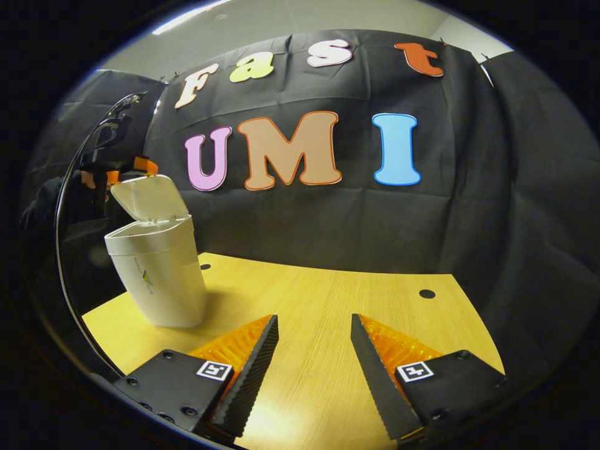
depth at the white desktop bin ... 33 centimeters
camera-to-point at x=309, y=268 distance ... 73 centimeters
